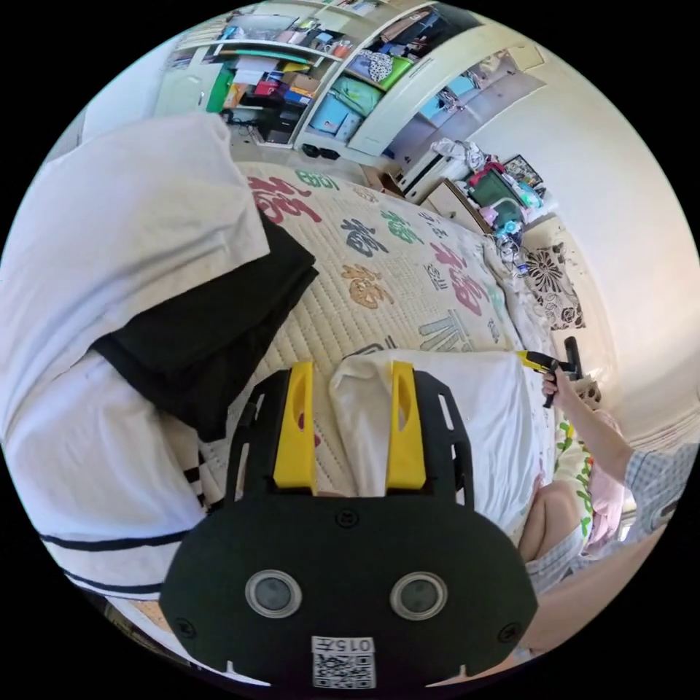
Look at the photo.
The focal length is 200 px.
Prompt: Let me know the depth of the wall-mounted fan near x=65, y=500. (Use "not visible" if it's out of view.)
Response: not visible

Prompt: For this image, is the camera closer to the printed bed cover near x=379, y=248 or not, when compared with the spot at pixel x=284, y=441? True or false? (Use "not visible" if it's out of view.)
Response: False.

